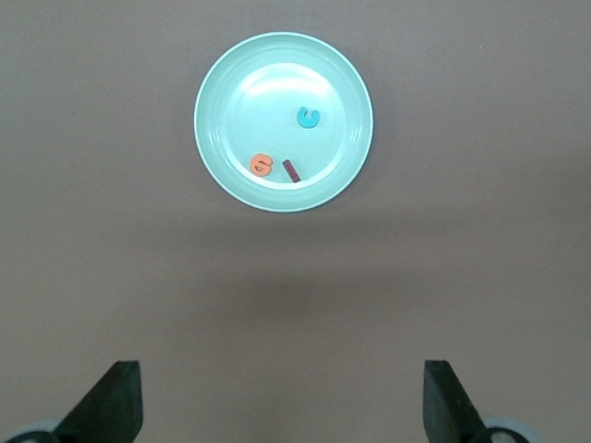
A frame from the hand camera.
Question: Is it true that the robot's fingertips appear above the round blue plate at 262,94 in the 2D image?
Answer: no

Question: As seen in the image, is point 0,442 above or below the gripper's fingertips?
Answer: below

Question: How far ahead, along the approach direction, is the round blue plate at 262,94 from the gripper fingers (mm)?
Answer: 391

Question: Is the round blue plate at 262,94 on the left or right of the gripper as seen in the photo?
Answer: left

